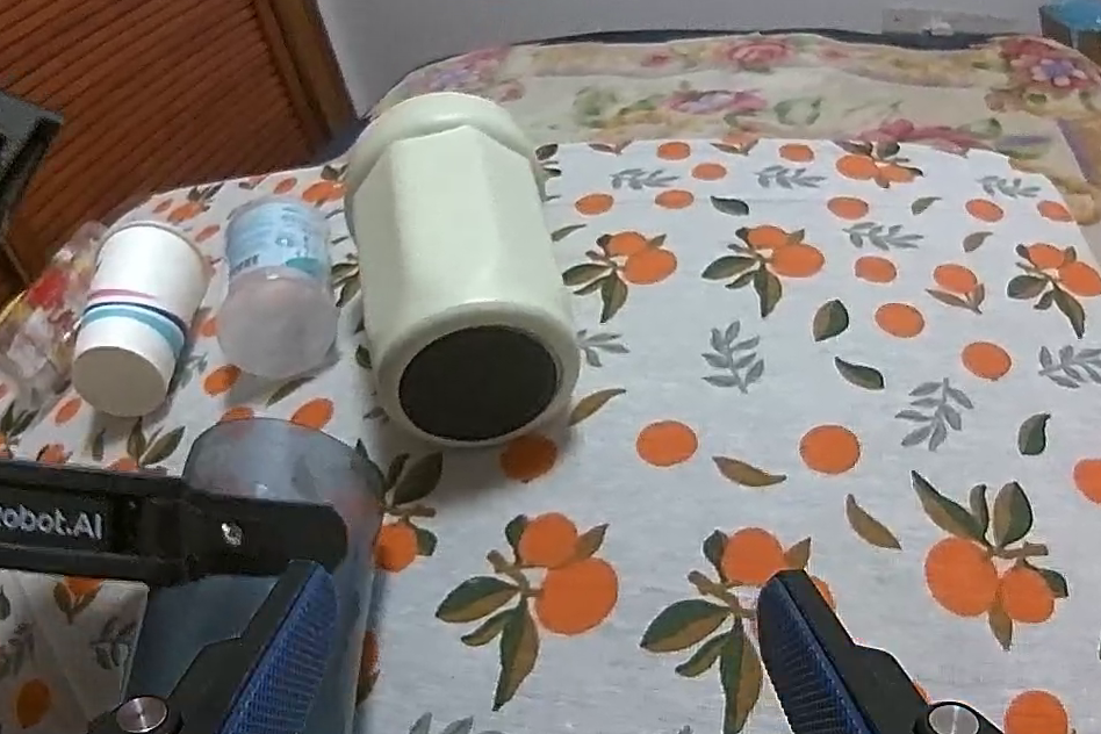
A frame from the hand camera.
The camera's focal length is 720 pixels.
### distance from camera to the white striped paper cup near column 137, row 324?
about 11.7 inches

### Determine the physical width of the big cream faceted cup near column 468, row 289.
about 2.7 inches

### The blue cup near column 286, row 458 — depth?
about 7.6 inches

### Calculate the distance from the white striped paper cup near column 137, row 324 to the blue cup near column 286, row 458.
about 6.5 inches

